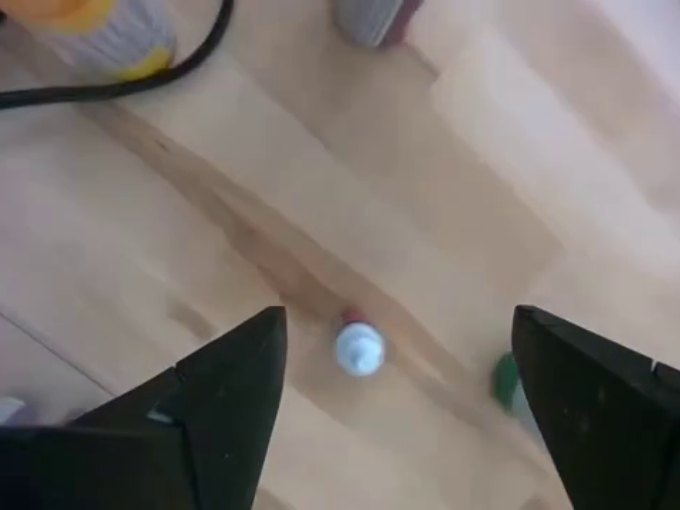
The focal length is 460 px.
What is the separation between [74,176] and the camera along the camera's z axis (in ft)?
0.619

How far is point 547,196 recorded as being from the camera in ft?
0.683

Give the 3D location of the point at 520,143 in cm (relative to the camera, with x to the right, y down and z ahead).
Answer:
(8.2, -5.0, 20.4)

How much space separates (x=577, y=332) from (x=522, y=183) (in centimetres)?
13.2

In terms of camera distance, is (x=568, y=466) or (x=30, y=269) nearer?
(x=568, y=466)

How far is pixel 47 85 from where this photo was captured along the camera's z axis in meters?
0.184

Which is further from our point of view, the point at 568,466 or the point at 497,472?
the point at 497,472

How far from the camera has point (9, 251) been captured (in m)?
0.190

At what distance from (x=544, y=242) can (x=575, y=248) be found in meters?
0.016

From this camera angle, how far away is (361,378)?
0.689 ft

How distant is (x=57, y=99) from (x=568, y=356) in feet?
0.649

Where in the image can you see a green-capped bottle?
(507, 376)

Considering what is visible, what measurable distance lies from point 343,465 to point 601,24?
23.5 centimetres

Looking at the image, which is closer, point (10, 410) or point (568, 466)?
point (568, 466)

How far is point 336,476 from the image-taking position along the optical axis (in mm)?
215

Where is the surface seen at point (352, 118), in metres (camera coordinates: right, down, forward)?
(0.005, -0.058, 0.196)

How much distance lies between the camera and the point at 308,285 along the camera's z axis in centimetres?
20.3

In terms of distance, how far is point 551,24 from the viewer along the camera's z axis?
20.0 centimetres

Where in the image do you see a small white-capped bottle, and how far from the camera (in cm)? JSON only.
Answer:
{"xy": [359, 349], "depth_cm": 16.8}
